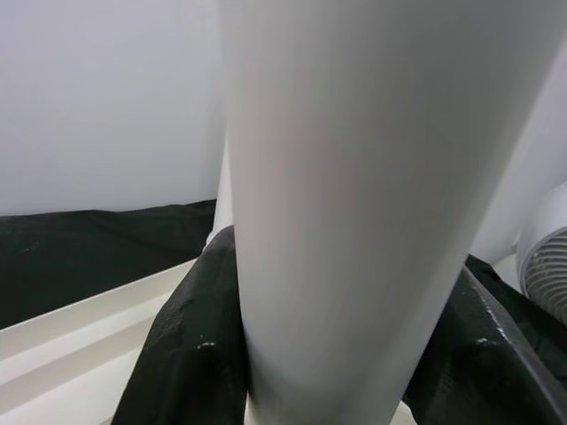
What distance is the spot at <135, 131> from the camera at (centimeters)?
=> 47.9 centimeters.
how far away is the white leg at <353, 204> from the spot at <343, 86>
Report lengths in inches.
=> 0.6 inches.
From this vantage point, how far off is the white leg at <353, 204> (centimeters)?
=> 5.1 centimeters.
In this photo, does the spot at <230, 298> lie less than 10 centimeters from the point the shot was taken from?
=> Yes.
